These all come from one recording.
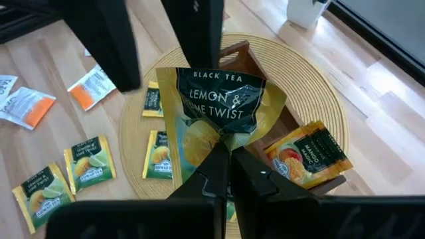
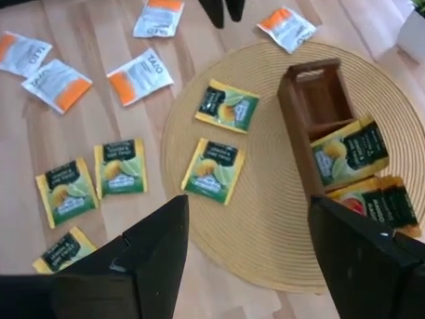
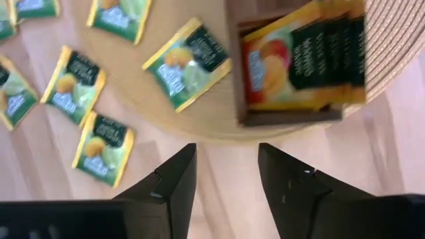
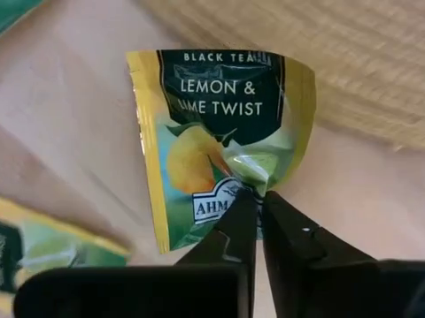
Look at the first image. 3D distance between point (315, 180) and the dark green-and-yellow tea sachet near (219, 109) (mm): 212
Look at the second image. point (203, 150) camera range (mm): 410
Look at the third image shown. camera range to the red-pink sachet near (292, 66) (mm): 151
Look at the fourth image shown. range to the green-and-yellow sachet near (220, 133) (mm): 101
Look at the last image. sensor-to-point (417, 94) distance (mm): 88
